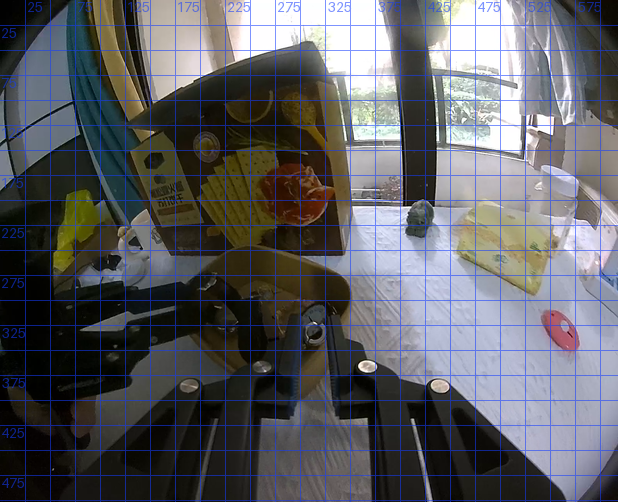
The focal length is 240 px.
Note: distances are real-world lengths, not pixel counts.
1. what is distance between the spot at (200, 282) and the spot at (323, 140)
~183 millimetres
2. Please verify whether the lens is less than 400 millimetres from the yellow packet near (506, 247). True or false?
true
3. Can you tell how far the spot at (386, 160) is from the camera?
~1636 millimetres
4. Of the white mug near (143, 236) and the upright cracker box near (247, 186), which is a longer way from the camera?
the white mug
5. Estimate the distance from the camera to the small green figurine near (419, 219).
~287 millimetres
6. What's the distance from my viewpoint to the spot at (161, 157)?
~258 millimetres
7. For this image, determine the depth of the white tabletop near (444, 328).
~188 millimetres
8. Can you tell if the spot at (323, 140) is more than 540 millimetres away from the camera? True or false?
false
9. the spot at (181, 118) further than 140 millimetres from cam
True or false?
true
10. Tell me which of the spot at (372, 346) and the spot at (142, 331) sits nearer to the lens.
the spot at (142, 331)
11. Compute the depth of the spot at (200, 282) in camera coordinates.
~203 millimetres
